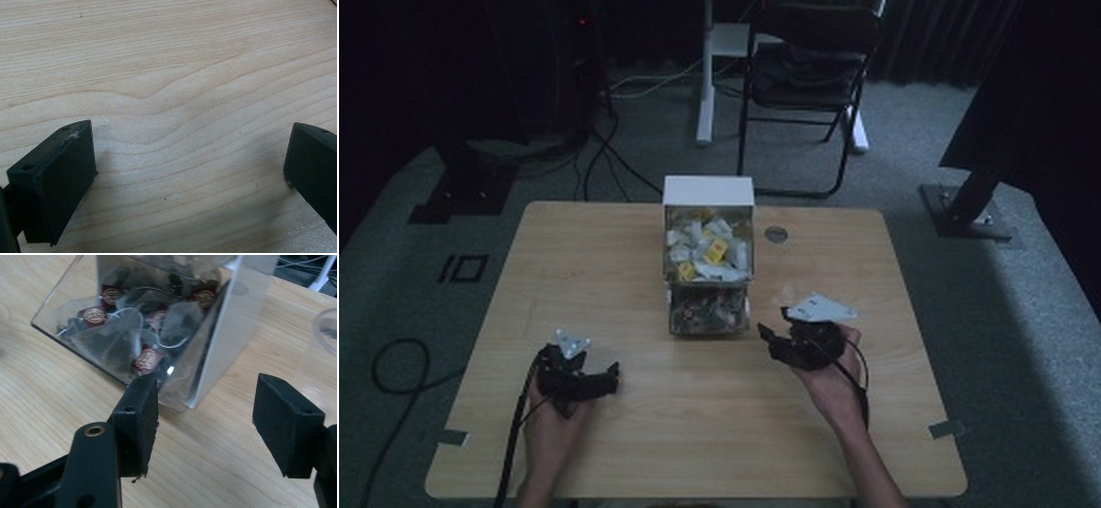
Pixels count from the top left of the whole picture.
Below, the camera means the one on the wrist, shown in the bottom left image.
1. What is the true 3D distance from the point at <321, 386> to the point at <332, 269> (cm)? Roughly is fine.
183 cm
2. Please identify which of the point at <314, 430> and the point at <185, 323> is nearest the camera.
the point at <314, 430>
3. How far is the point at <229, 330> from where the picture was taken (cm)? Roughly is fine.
19 cm
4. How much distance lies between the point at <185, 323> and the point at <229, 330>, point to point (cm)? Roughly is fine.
5 cm
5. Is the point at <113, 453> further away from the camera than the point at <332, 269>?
no
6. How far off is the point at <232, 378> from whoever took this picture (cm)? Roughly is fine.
25 cm
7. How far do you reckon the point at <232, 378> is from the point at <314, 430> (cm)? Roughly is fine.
18 cm
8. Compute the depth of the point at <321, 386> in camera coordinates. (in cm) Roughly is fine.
19 cm
